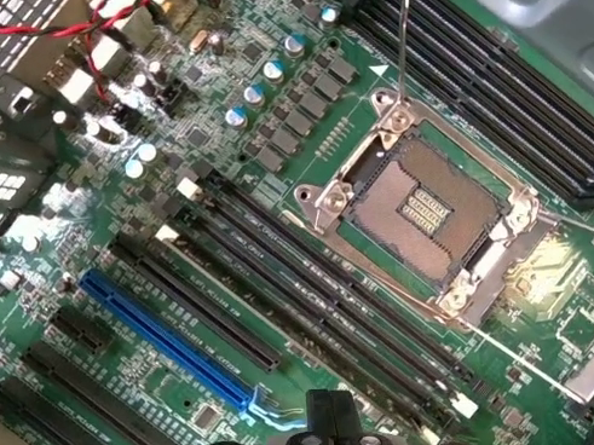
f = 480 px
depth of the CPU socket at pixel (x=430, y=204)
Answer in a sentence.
The CPU socket at pixel (x=430, y=204) sits 0.217 metres from the camera.
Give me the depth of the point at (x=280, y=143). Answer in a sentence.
By my estimate, the point at (x=280, y=143) is 0.210 metres from the camera.
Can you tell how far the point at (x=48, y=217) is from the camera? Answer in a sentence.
In camera coordinates, the point at (x=48, y=217) has a depth of 0.213 metres.
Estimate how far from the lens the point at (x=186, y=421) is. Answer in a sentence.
By my estimate, the point at (x=186, y=421) is 0.213 metres from the camera.
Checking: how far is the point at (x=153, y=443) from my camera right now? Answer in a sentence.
In this image, the depth of the point at (x=153, y=443) is roughly 0.209 metres.
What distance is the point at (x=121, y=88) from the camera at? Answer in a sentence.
Along the camera's viewing axis, the point at (x=121, y=88) is 0.214 metres out.
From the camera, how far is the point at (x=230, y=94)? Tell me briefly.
The point at (x=230, y=94) is at a depth of 0.216 metres.
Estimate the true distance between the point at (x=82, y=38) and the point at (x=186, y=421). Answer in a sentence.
Measured in 3D, the distance from the point at (x=82, y=38) to the point at (x=186, y=421) is 0.173 metres.
